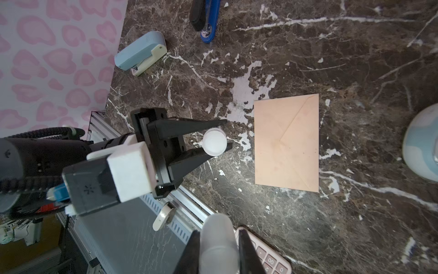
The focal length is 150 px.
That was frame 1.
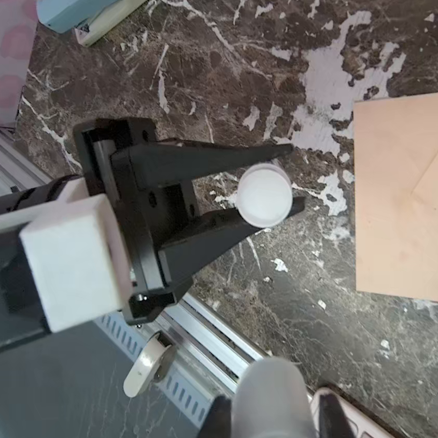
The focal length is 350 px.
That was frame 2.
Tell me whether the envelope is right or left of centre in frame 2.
right
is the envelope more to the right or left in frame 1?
right
